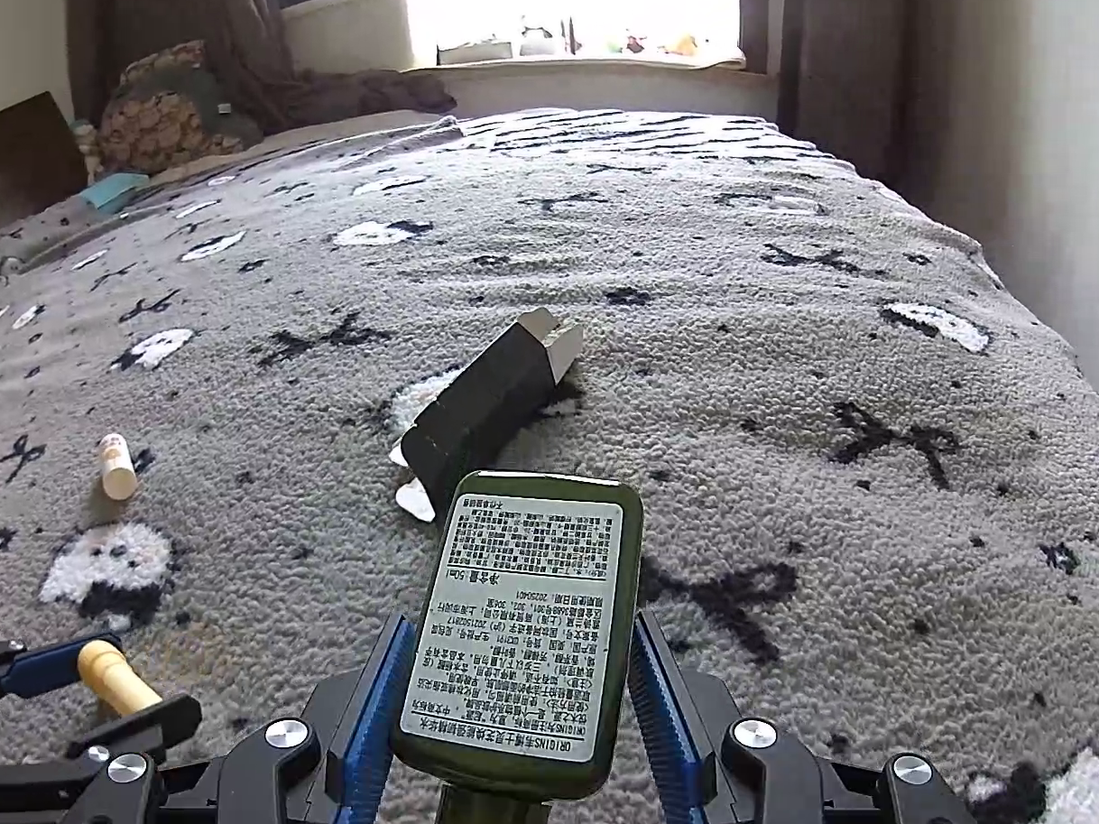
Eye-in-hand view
Give me the width of the white printed label, please.
A. 35mm B. 18mm C. 9mm D. 67mm
Answer:
A. 35mm
Report the depth value at the white printed label.
A. 96mm B. 207mm C. 958mm D. 445mm
Answer:
A. 96mm
